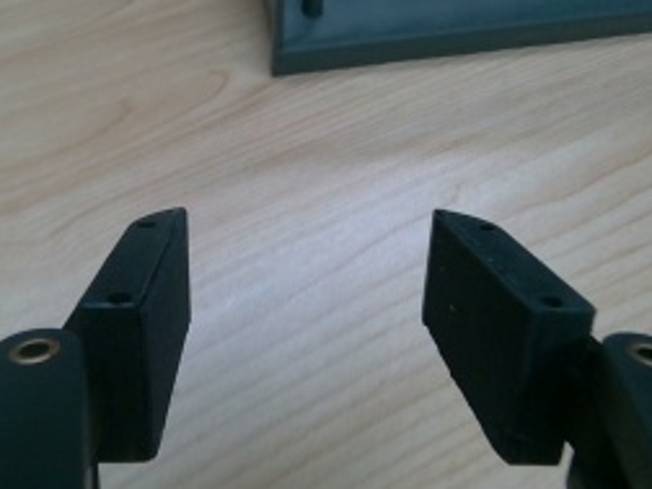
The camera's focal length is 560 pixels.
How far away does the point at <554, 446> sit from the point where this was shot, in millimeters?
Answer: 83 millimeters
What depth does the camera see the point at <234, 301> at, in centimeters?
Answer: 18.2 centimeters
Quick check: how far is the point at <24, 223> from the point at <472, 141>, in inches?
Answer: 6.8 inches
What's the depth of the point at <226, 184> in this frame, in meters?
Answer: 0.204 meters
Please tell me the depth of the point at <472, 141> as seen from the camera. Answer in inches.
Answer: 9.1 inches
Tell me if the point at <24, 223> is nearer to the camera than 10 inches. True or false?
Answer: true
